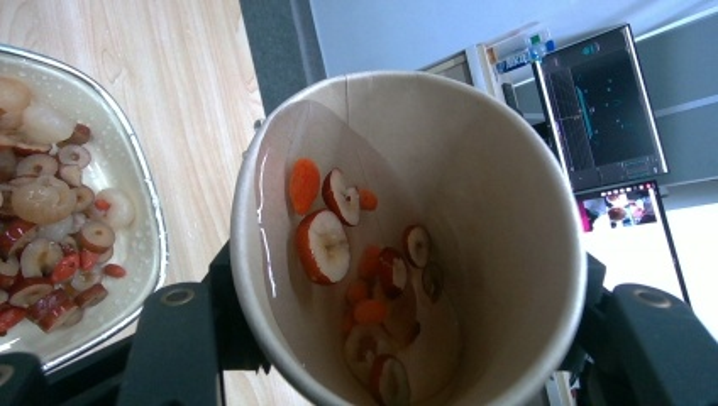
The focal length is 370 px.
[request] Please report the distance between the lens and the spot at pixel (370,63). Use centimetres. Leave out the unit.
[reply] 155.6
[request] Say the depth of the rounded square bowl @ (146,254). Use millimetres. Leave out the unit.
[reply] 204
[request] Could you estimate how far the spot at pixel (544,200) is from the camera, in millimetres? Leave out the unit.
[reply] 82
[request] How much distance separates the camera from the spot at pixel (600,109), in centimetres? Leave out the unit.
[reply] 150.5
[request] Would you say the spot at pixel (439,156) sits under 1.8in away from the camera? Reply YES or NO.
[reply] NO.
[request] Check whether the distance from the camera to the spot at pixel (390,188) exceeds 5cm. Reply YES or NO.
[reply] YES.
